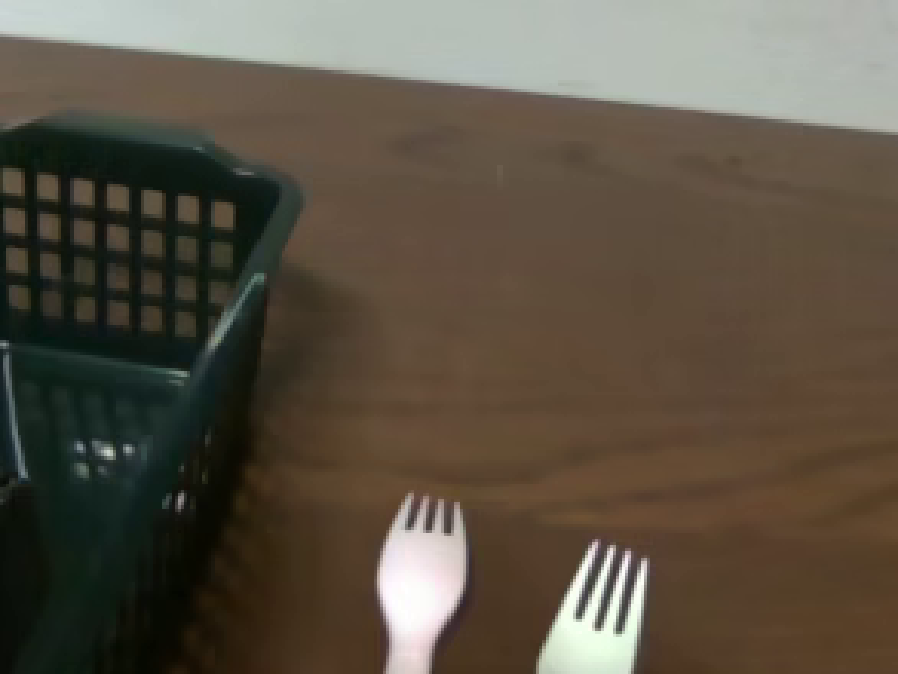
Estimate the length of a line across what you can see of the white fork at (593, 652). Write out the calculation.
Physical size ≈ 2.5 cm
Endpoints: (546, 643), (633, 661)
Size in the image = √((633 − 546)² + (661 − 643)²) = 89 px
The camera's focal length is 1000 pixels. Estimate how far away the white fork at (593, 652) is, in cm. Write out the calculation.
Distance from the camera = focal length × physical size ÷ size in the image = 1000 × 2.5 ÷ 89 = 28.1 cm
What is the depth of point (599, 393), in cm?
38.6
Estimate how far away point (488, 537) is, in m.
0.317
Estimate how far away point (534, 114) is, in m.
0.601
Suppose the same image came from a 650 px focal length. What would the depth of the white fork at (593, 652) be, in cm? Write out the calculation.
Distance from the camera = focal length × physical size ÷ size in the image = 650 × 2.5 ÷ 89 = 18.3 cm
